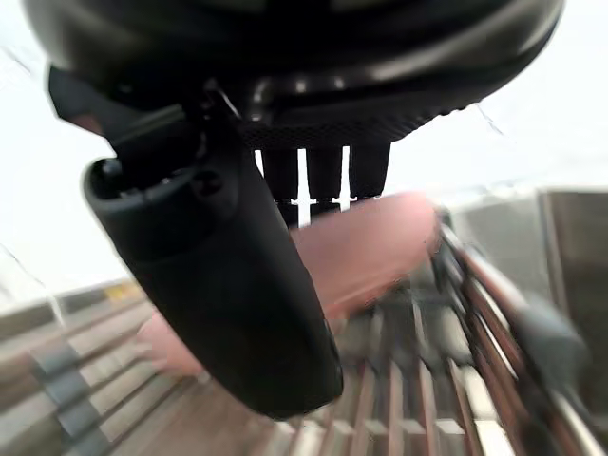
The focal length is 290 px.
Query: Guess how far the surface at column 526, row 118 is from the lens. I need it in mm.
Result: around 323 mm
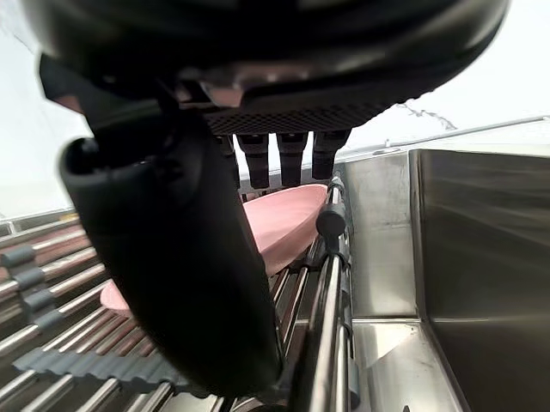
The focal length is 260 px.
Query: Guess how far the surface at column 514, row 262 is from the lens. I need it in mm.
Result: around 141 mm
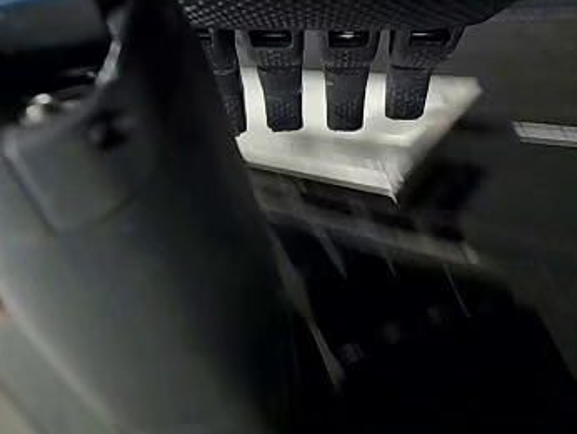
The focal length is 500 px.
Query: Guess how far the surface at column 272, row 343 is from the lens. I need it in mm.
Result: around 73 mm
